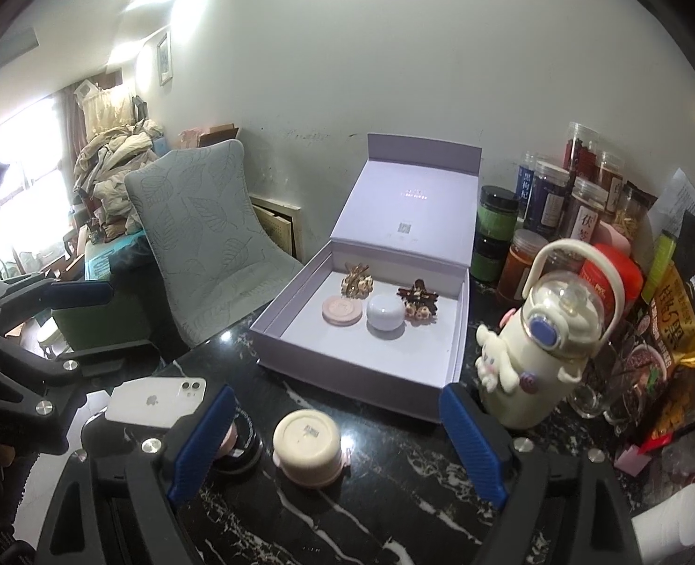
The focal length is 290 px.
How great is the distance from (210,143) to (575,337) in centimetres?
120.9

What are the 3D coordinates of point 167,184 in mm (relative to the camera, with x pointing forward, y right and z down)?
(722, -546, -313)

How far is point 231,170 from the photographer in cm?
88.8

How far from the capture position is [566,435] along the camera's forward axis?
0.23 m

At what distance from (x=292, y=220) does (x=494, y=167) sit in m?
0.72

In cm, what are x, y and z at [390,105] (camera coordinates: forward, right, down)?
(58.4, 10.4, -42.1)

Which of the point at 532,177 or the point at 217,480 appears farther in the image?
the point at 532,177

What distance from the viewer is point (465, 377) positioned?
0.31 metres

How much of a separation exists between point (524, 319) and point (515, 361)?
0.04 meters

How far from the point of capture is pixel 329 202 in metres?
0.87

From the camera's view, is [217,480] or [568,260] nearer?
[217,480]

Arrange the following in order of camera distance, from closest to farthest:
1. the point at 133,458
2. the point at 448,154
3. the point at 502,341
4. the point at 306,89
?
the point at 133,458 → the point at 502,341 → the point at 448,154 → the point at 306,89

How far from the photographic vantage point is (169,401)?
0.27 meters

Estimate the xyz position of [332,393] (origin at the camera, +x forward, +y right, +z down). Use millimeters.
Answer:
(298, -16, 121)

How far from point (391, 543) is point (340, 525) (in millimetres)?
48

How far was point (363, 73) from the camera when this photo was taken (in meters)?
0.58

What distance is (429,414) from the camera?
0.26 m

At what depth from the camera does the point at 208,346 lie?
1.146 feet

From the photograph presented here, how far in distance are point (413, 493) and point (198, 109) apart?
5.656 feet

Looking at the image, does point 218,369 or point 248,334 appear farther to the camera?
point 248,334

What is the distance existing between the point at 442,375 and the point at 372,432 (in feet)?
0.36

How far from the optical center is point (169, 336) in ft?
3.12

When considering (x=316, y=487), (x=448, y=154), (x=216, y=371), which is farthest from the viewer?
(x=448, y=154)
